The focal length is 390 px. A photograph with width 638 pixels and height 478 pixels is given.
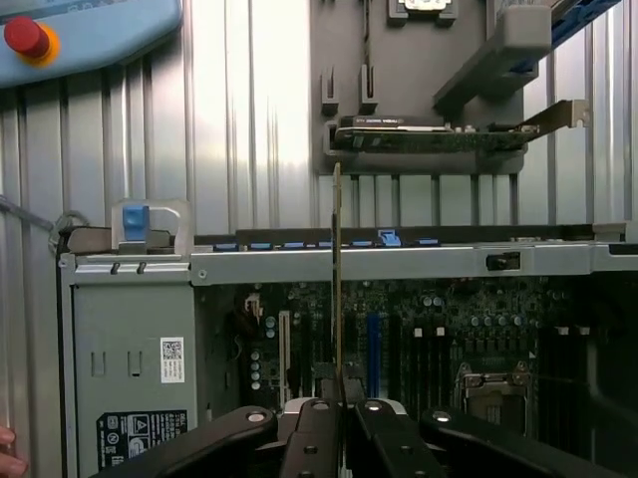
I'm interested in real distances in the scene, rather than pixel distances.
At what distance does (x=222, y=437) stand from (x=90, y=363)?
0.538 feet

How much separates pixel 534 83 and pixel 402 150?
16.3 cm

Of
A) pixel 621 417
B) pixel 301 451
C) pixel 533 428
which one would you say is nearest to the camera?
pixel 301 451

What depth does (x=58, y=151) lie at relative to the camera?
0.37m

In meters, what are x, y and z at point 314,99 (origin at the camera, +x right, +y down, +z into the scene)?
(-0.003, -0.139, 0.376)

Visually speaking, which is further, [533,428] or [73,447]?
[533,428]

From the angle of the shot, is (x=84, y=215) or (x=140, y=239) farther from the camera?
(x=84, y=215)

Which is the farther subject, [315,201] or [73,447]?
[315,201]

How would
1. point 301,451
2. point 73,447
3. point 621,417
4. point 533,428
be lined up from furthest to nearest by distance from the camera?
1. point 533,428
2. point 621,417
3. point 73,447
4. point 301,451

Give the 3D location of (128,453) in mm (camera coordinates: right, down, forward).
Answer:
(-106, 117, 216)

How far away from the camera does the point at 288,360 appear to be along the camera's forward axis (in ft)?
1.15

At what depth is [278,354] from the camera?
0.36 metres

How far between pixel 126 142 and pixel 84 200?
68 millimetres

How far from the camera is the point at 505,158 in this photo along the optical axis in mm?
365

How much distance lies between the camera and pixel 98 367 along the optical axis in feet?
0.70

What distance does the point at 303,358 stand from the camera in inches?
14.27

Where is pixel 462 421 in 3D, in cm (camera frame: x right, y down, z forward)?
(3.6, 4.5, 9.8)

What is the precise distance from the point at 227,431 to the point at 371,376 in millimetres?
288

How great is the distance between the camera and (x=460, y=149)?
0.35 m

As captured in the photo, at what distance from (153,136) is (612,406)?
0.49m

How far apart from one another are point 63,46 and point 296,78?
203 mm

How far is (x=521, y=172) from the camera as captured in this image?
389mm

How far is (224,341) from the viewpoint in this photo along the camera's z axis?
0.980 feet
